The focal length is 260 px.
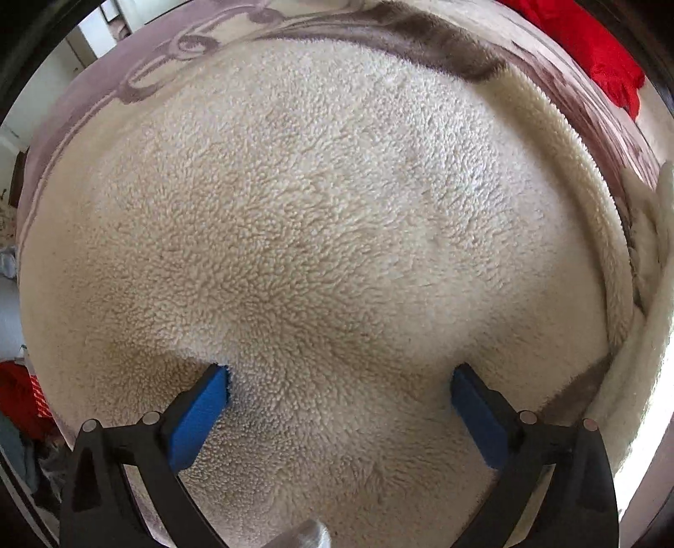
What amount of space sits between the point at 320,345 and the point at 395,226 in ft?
0.183

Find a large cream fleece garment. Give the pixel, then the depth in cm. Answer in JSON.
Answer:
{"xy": [320, 219], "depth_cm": 10.3}

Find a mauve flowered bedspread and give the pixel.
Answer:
(84, 106)

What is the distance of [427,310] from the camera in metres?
0.101

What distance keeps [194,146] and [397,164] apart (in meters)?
0.104

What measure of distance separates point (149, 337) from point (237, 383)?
0.161 feet

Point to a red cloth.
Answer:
(598, 51)

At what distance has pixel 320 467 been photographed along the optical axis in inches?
3.77

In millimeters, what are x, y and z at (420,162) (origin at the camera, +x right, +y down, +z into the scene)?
(38, -56, 105)

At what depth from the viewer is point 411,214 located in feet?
0.339

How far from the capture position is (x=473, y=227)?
0.340 ft

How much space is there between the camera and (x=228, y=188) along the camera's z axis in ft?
0.343

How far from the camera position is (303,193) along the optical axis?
10.4 centimetres

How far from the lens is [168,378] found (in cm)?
9.6

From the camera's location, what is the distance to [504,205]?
4.15 inches

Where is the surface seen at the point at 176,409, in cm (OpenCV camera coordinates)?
(-5.6, 4.3, 7.0)

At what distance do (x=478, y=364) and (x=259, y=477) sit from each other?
0.379ft
